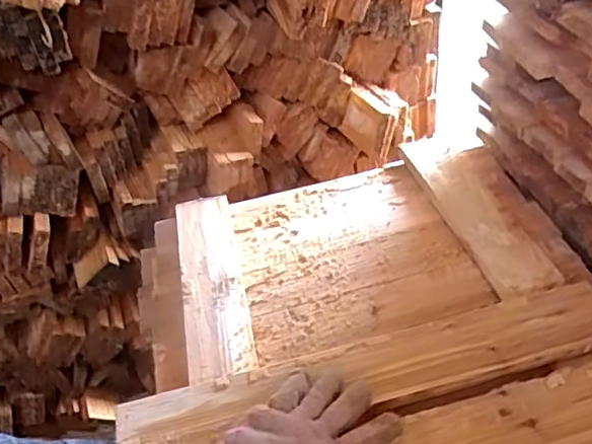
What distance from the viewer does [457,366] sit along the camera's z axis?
55.7cm

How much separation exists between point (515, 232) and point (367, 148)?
0.936ft

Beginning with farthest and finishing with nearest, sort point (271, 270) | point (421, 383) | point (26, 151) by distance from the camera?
point (26, 151)
point (271, 270)
point (421, 383)

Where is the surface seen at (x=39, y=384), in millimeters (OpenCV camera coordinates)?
(-459, 290, 1048)

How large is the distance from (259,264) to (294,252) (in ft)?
0.158

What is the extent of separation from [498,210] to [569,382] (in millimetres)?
277

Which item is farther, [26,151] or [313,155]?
[313,155]

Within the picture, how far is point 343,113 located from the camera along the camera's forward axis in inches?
36.74

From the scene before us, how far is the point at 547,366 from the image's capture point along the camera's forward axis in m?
0.562

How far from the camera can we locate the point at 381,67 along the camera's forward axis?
97.9 centimetres

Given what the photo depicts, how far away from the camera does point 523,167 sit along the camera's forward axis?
2.615ft

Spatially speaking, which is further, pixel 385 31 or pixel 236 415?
pixel 385 31

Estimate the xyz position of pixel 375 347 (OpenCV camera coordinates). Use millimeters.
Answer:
(79, 124, 583)

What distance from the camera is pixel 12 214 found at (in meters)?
0.845

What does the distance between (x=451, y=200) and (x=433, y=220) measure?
43 mm

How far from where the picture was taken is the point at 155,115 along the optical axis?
91.9 cm

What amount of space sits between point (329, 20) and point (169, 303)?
46.2 centimetres

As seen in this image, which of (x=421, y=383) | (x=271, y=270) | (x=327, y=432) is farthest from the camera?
(x=271, y=270)

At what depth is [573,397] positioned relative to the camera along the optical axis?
51.9cm

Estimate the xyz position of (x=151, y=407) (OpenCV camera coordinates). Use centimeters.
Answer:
(-13.7, 17.5, 55.6)

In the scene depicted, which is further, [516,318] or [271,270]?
[271,270]

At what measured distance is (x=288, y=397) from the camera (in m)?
0.520

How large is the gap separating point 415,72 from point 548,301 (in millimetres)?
505
